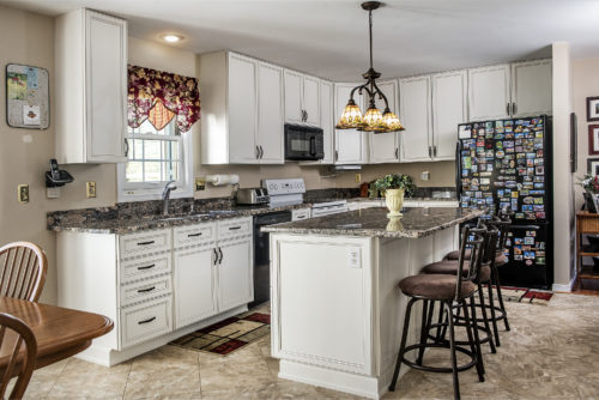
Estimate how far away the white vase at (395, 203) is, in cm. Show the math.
Edges: (394, 188), (394, 217)
True size parallel to the image plane ~ 20.2 cm
Size in pixels = 217 - 188 = 29 px
Focal length ~ 510 px
Depth = focal length * true size / size in pixels = 510 * 20.2 / 29 = 355.2 cm
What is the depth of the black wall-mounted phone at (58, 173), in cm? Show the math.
Edges: (45, 178), (74, 178)
True size parallel to the image plane ~ 19.9 cm
Size in pixels = 74 - 45 = 29 px
Depth = focal length * true size / size in pixels = 510 * 19.9 / 29 = 350.0 cm
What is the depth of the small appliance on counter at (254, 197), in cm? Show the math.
Edges: (235, 197), (268, 196)
True size parallel to the image plane ~ 32.6 cm
Size in pixels = sqrt((268 - 235)**2 + (197 - 196)**2) = 33 px
Depth = focal length * true size / size in pixels = 510 * 32.6 / 33 = 503.8 cm
